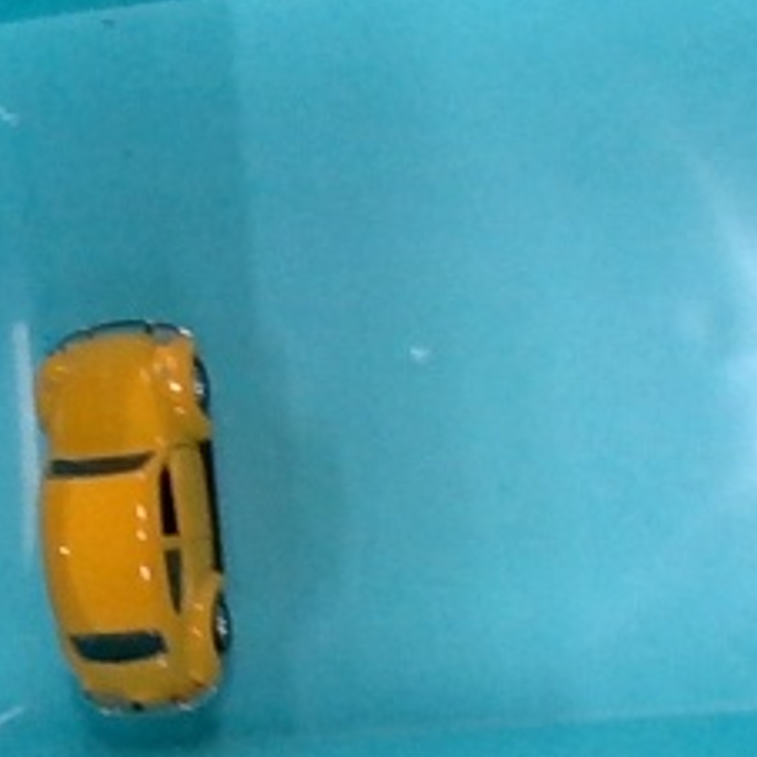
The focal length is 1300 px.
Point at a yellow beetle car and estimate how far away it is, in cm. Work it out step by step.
Position in the image: (125, 385)
Edges: (114, 326), (146, 708)
Span in the image = √((146 - 114)² + (708 - 326)²) = 383 px
True span ≈ 10.6 cm
Depth = focal length · true span / span in the image = 1300 · 10.6 / 383 = 36.0 cm
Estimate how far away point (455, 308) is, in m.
0.372
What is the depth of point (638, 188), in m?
0.365
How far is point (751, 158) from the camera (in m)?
0.361
